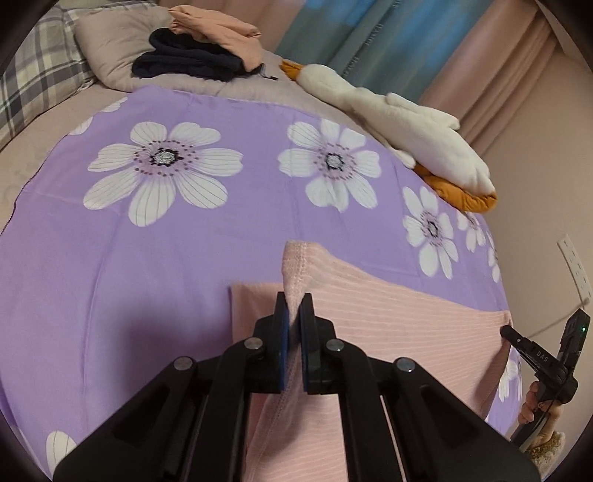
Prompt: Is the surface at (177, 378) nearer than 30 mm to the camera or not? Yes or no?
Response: no

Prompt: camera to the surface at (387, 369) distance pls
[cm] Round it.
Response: 7 cm from the camera.

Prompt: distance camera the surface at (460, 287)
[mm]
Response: I'd estimate 449 mm.

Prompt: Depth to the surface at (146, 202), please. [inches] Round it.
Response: About 9 in.

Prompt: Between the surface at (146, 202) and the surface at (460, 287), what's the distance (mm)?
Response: Best guess: 647 mm.

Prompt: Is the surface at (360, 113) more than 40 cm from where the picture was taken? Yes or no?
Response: yes

